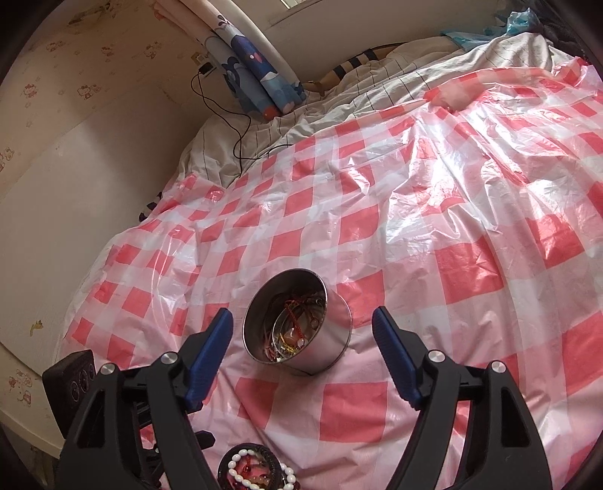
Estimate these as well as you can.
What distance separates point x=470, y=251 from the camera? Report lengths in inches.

About 6.6 inches from the camera.

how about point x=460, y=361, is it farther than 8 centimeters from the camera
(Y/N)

Y

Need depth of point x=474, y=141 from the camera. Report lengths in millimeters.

Maybe 229 millimeters.

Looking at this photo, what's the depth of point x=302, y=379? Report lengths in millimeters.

Depth: 200 millimeters.

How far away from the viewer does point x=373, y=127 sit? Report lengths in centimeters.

Depth: 42.5 centimeters.

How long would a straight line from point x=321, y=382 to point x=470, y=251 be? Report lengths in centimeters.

About 17.9 centimeters.

